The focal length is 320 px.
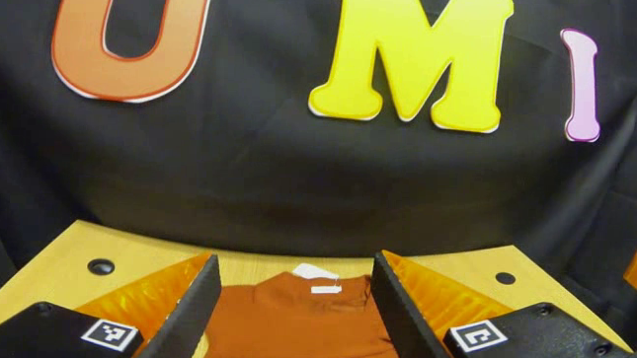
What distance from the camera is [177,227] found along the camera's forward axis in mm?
552

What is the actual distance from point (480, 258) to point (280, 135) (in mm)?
546

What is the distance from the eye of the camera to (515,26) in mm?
432

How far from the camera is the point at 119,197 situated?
0.513 metres

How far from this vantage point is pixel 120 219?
53.5 cm

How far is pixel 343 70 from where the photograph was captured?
0.449 metres

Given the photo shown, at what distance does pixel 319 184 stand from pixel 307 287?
20.3cm

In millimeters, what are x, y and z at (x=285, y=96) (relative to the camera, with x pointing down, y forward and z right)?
(-142, 461, -49)

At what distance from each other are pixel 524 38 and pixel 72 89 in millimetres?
825

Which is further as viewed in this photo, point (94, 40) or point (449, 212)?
point (449, 212)

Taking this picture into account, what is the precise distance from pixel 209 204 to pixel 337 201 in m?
0.224

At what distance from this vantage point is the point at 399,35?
0.435 meters

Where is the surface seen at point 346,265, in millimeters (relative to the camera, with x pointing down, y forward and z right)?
(196, 600, 54)

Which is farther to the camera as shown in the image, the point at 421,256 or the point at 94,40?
the point at 421,256

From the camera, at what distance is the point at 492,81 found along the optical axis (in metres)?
0.470

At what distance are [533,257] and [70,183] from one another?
114.1 centimetres

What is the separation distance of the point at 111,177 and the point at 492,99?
2.312 feet

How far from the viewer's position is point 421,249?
636mm

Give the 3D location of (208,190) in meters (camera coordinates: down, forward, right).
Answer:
(0.027, 0.519, -0.186)

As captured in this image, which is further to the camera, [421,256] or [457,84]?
[421,256]

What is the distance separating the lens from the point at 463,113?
1.600 feet
